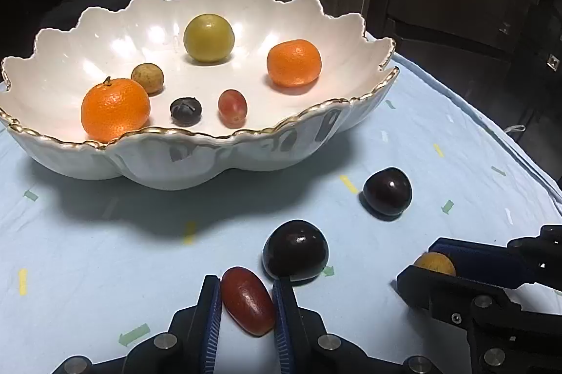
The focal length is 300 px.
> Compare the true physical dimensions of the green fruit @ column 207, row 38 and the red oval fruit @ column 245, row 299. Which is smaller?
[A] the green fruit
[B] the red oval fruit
B
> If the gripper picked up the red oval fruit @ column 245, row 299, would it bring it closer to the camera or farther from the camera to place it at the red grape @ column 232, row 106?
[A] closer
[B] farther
B
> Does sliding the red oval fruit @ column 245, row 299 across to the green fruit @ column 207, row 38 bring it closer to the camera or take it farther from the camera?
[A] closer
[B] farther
B
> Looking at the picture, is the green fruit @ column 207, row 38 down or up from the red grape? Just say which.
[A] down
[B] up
B
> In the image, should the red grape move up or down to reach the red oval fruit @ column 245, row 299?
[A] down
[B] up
A
